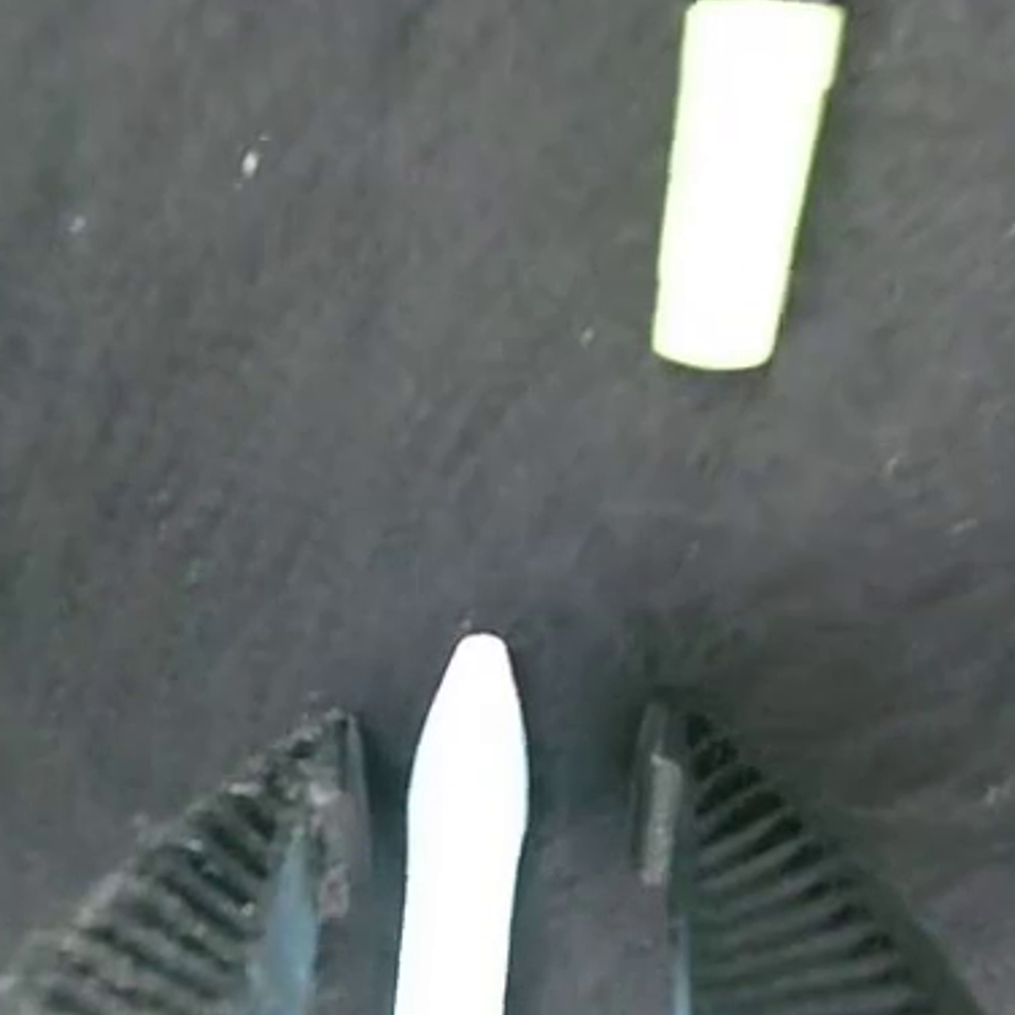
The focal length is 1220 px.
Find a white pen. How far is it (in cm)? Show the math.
Location: (460, 889)
Endpoints: (400, 946), (508, 953)
Size in the image = √((508 - 400)² + (953 - 946)²) = 108 px
Real size ≈ 1.1 cm
Distance = focal length · real size / size in the image = 1220 · 1.1 / 108 = 12.4 cm
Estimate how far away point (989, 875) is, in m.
0.125
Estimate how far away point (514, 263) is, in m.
0.100
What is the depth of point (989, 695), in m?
0.116
